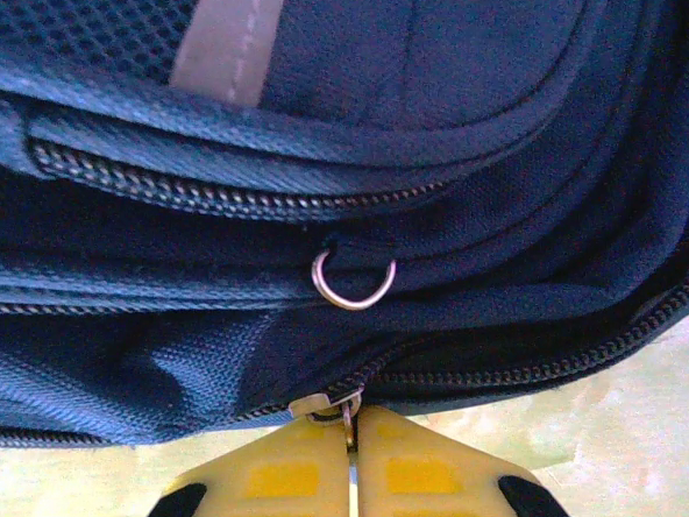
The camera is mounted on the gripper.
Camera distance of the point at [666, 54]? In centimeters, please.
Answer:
10.4
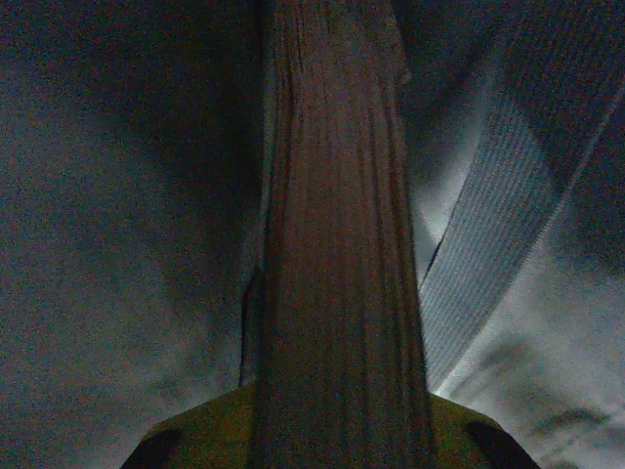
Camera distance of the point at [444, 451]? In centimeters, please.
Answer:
5.8
